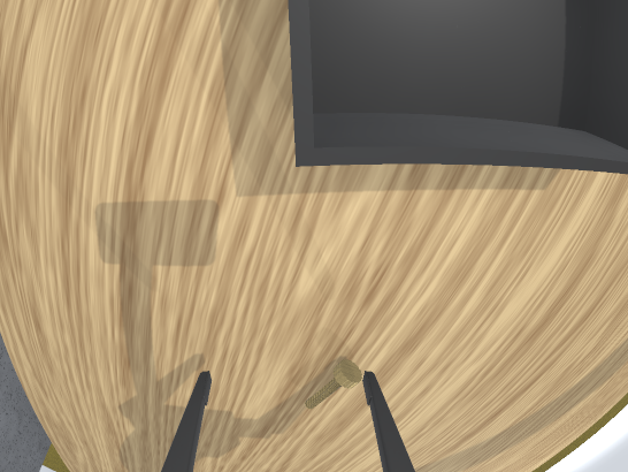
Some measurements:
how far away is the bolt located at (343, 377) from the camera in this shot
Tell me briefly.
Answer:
It's 150 mm away.
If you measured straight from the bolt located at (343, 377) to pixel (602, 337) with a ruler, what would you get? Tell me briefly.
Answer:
approx 213 mm
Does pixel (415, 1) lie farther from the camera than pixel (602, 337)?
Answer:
no
